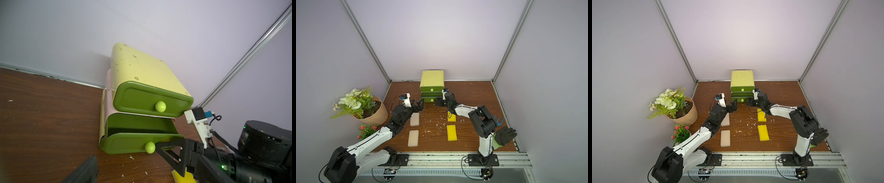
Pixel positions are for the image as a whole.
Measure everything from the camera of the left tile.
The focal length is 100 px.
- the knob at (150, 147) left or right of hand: right
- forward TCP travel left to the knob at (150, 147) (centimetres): 10
